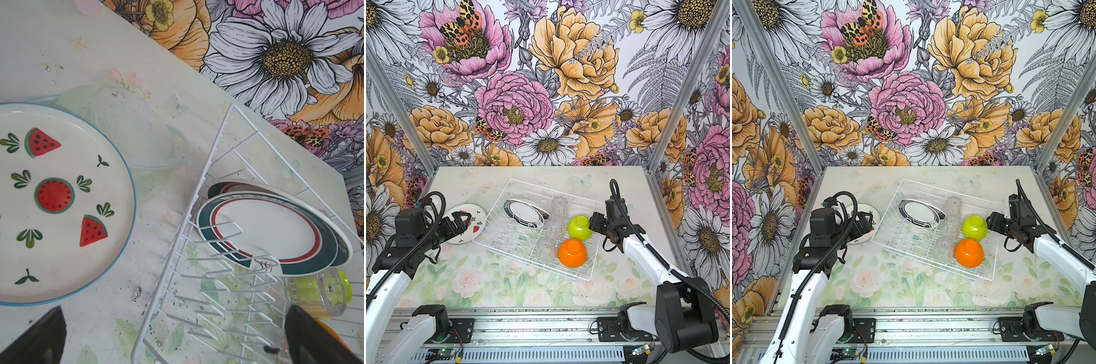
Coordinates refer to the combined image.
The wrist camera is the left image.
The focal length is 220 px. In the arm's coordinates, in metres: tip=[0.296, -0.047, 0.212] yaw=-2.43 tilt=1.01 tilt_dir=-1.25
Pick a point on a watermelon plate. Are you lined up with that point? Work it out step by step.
Watermelon plate: at (17, 205)
Going straight down, the gripper lands at: (79, 311)
Offset right in the image ≈ -0.081 m
Offset up in the image ≈ 0.093 m
Image right, in the arm's axes = (cos(yaw), sin(yaw)) = (cos(-2.43), sin(-2.43)) = (-0.757, -0.653)
Image up, in the arm's axes = (-sin(yaw), cos(yaw)) = (0.653, -0.757)
Move = offset right × image right + offset up × image up = -0.081 × (-0.757, -0.653) + 0.093 × (0.653, -0.757) = (0.122, -0.018) m
New position = tip + move = (0.296, -0.047) + (0.122, -0.018) = (0.418, -0.065) m
Length of the move = √(0.122² + (-0.018)²) = 0.123 m
Lined up (within 0.02 m)? 0.123 ≥ 0.02, so no
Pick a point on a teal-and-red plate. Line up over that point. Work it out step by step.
Teal-and-red plate: at (270, 233)
Going straight down, the gripper lands at: (79, 311)
Offset right in the image ≈ 0.215 m
Offset up in the image ≈ 0.089 m
Image right, in the arm's axes = (cos(yaw), sin(yaw)) = (cos(-2.43), sin(-2.43)) = (-0.757, -0.653)
Image up, in the arm's axes = (-sin(yaw), cos(yaw)) = (0.653, -0.757)
Move = offset right × image right + offset up × image up = 0.215 × (-0.757, -0.653) + 0.089 × (0.653, -0.757) = (-0.105, -0.208) m
New position = tip + move = (0.296, -0.047) + (-0.105, -0.208) = (0.191, -0.255) m
Length of the move = √((-0.105)² + (-0.208)²) = 0.233 m
Already lined up (within 0.02 m)? 0.233 ≥ 0.02, so no
